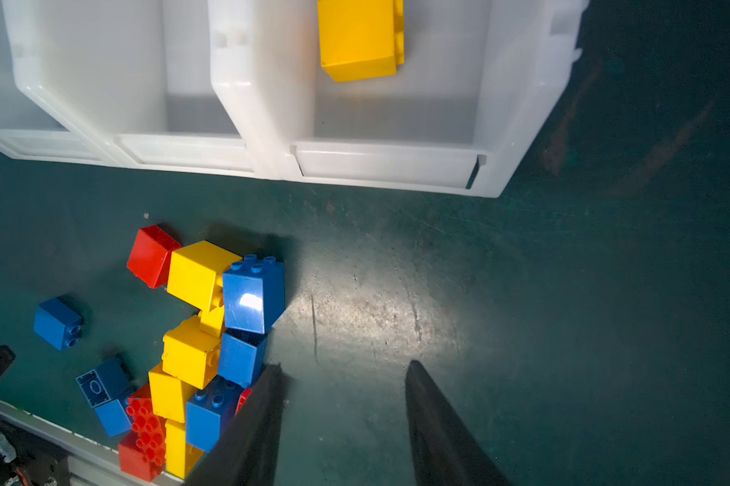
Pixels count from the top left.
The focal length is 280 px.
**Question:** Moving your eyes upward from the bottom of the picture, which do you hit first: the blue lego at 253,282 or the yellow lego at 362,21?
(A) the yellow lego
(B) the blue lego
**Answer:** (B)

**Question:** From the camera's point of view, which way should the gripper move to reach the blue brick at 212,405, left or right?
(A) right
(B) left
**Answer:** (B)

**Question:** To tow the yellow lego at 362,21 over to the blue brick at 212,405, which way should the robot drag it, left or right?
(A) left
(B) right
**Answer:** (A)

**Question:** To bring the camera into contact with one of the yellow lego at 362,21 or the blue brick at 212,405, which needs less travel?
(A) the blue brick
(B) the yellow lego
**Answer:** (B)

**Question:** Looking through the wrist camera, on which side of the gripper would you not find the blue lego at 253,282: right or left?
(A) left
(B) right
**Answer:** (B)

